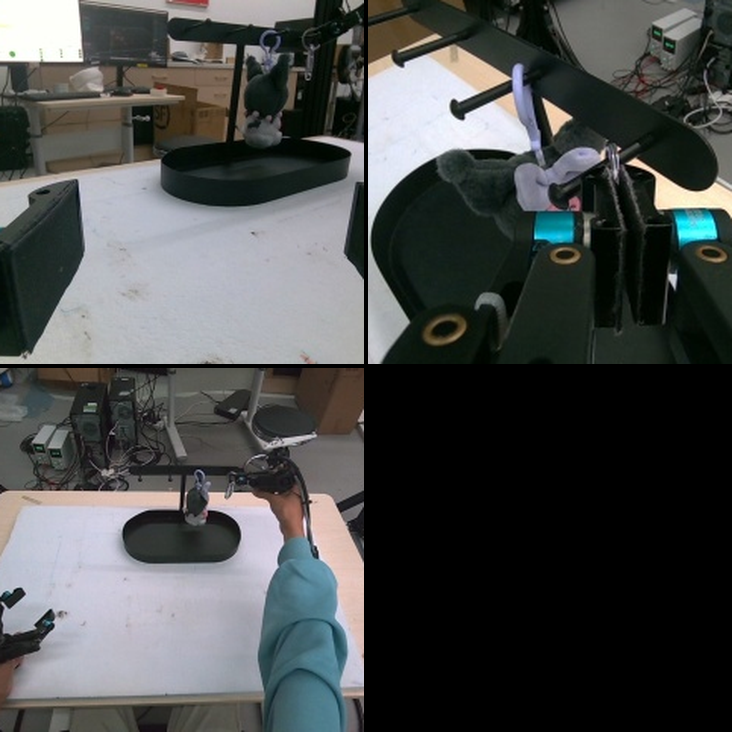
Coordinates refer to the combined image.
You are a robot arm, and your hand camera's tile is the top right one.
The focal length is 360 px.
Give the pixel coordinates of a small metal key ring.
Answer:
[613, 157]

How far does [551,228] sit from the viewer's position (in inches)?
3.38

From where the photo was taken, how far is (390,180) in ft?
1.33

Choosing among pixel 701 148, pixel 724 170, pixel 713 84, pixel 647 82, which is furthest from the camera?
pixel 647 82

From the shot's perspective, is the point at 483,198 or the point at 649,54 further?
the point at 649,54

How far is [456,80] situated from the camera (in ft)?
1.72

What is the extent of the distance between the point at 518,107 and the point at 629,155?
6.5cm

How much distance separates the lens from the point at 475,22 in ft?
0.61

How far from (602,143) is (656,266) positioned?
0.12m

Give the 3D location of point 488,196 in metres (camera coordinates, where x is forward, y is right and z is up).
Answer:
(0.181, -0.030, -0.007)

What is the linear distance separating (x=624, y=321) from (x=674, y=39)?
4.664 ft

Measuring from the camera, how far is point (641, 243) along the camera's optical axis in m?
0.08

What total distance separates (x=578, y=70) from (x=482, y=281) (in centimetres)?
21.8

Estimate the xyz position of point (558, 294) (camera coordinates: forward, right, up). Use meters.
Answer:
(0.060, 0.001, -0.019)

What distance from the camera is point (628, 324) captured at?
0.25m

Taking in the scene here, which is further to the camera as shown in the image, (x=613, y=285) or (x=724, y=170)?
(x=724, y=170)

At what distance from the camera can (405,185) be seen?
1.177ft

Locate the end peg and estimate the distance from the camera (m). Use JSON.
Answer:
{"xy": [591, 178], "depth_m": 0.106}

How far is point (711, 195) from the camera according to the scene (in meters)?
0.34
